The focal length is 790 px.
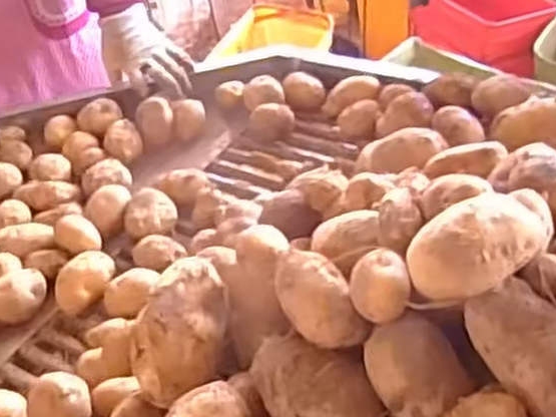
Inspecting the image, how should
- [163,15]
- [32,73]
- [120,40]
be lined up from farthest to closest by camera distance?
[163,15] → [32,73] → [120,40]

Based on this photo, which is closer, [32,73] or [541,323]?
[541,323]

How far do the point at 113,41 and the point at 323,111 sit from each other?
1.093 ft

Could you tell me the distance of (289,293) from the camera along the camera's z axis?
0.59m

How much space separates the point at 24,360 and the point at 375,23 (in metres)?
1.32

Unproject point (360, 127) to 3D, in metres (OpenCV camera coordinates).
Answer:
(0.110, -0.108, 1.050)

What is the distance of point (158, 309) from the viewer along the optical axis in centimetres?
64.8

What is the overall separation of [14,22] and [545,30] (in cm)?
93.5

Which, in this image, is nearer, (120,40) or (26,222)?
(26,222)

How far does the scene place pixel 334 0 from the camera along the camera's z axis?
2531 millimetres

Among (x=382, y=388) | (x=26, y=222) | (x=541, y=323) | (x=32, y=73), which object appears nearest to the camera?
(x=541, y=323)

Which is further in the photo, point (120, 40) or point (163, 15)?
point (163, 15)

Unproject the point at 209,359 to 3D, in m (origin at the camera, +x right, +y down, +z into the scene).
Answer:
(-0.056, 0.124, 0.648)

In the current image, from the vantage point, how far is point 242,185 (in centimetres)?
105.5

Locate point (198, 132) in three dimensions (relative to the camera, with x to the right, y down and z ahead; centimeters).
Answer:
(-11.4, -10.9, 113.8)

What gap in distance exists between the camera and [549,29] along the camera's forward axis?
1451 mm

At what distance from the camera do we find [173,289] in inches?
25.97

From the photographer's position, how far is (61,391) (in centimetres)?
69.5

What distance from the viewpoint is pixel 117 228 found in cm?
98.5

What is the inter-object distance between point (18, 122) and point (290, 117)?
1.407 ft

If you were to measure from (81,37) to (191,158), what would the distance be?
0.34 meters

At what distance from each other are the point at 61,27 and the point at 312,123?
18.74 inches

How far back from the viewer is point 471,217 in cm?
52.0
